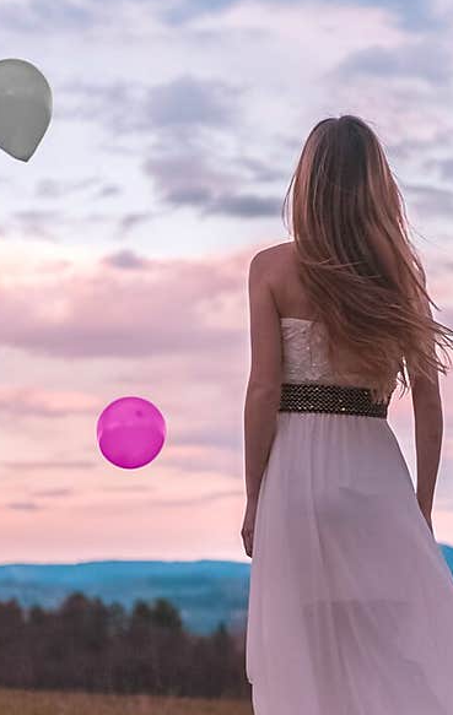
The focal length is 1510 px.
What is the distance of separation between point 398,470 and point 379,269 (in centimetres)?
75

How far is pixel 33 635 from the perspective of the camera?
25858mm

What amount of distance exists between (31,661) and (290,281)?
765 inches

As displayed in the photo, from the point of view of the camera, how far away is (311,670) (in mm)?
5398

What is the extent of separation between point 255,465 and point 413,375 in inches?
27.2

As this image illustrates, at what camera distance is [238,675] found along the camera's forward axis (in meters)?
24.3

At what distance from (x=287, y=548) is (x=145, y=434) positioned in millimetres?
3309

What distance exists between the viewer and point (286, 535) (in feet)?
17.9

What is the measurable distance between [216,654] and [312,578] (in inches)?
820

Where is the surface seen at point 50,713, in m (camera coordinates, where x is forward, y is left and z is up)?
(12.88, 1.51, -3.06)

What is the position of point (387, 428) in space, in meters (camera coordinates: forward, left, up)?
(5.66, -0.61, -0.27)

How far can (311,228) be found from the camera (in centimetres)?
557

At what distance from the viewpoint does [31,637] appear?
25.7 m

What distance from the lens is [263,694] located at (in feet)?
18.1

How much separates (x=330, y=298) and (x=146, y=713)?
9.19 m

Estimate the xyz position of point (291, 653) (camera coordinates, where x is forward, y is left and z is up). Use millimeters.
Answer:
(5424, -234, -1076)

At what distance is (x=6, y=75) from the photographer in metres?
8.48

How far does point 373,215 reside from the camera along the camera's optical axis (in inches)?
220
